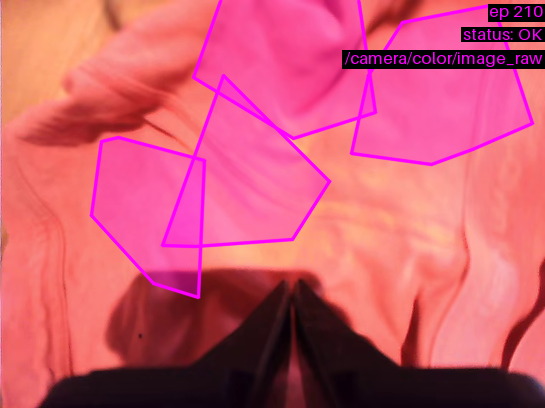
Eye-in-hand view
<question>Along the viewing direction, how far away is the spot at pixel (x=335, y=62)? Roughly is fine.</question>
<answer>approx. 16 cm</answer>
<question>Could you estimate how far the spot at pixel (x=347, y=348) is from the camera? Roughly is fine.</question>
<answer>approx. 9 cm</answer>
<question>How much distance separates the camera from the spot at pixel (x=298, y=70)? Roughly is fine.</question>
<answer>approx. 16 cm</answer>
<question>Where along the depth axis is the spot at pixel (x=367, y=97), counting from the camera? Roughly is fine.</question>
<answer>approx. 16 cm</answer>
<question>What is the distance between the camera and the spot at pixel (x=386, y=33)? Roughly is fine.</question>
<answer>approx. 16 cm</answer>
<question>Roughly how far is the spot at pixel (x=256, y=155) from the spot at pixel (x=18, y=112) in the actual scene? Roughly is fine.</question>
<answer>approx. 11 cm</answer>
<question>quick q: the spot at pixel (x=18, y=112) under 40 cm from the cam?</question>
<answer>yep</answer>
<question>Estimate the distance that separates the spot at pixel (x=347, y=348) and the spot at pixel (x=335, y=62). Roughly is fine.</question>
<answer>approx. 12 cm</answer>
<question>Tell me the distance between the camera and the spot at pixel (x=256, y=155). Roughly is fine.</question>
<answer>approx. 17 cm</answer>
